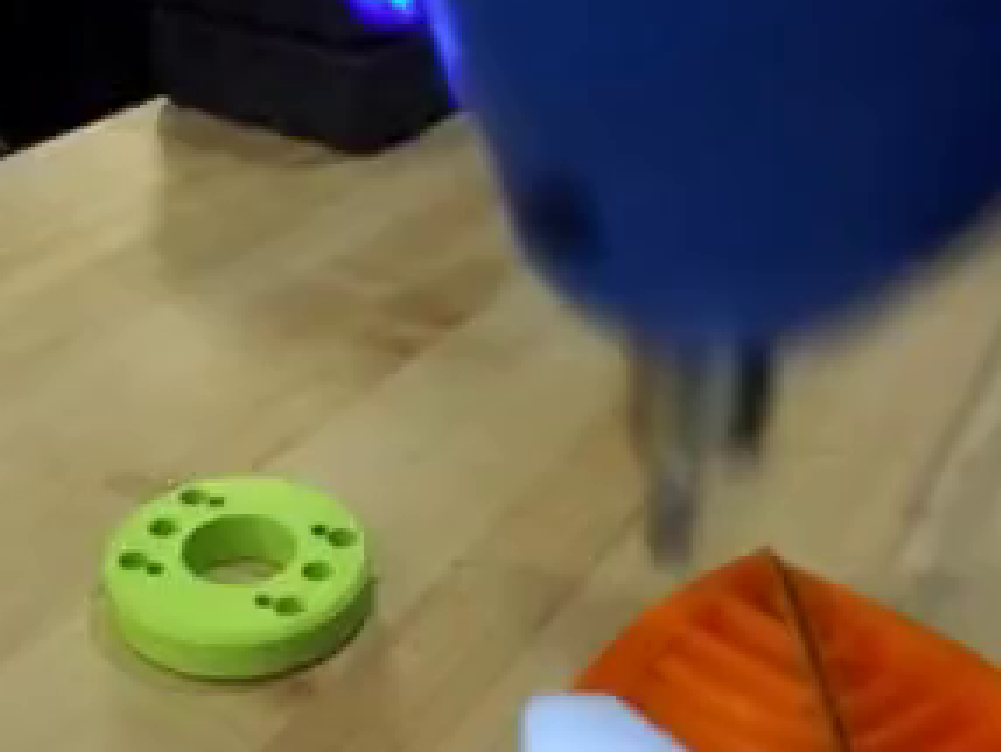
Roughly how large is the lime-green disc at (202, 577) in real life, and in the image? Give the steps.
True size ≈ 8.7 cm
Opposite edges: (103, 577), (369, 577)
Size in the image = 369 - 103 = 266 px
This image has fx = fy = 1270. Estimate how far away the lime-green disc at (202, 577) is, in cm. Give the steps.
Depth = focal length · true size / size in the image = 1270 · 8.7 / 266 = 41.5 cm
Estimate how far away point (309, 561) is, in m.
0.426
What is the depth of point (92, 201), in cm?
69.6
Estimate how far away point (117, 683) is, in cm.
40.6
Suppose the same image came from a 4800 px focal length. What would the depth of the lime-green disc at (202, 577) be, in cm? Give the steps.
Depth = focal length · true size / size in the image = 4800 · 8.7 / 266 = 157.0 cm
